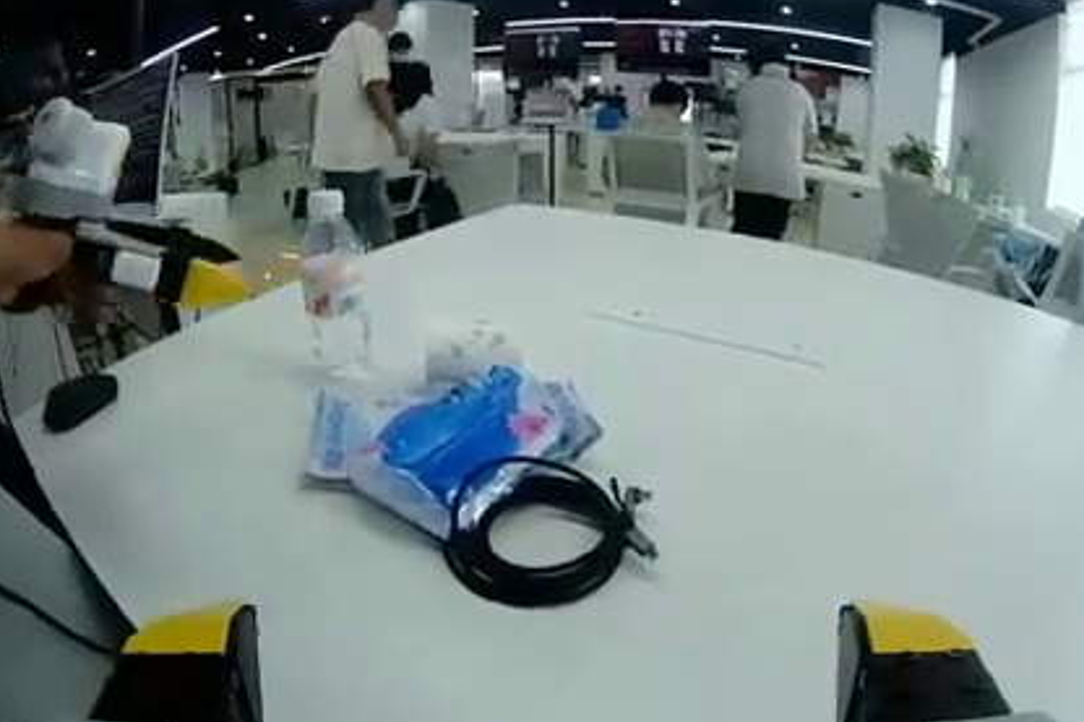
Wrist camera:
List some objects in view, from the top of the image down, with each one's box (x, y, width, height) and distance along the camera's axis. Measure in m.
- gray mesh chair: [607, 130, 117, 97]; 2.508 m
- green potted plant: [889, 136, 49, 41]; 2.742 m
- gray mesh chair: [878, 172, 102, 107]; 1.309 m
- clear plastic water bottle: [300, 190, 70, 185]; 0.481 m
- white tissue roll: [425, 321, 99, 62]; 0.464 m
- blue wet wipes pack: [349, 365, 229, 172]; 0.342 m
- coiled black cable: [443, 456, 214, 154]; 0.307 m

